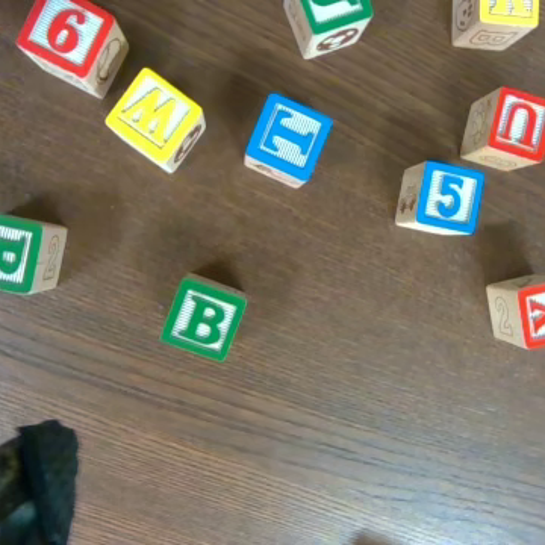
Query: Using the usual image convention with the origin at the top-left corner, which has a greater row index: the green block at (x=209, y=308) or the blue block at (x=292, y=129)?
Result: The green block.
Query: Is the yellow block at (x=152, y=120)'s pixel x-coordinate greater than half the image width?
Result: No.
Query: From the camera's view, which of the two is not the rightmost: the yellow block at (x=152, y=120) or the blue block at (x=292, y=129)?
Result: The yellow block.
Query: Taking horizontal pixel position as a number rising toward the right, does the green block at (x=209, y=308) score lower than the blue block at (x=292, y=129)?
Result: Yes.
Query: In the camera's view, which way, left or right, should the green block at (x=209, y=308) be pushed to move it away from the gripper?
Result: Left.
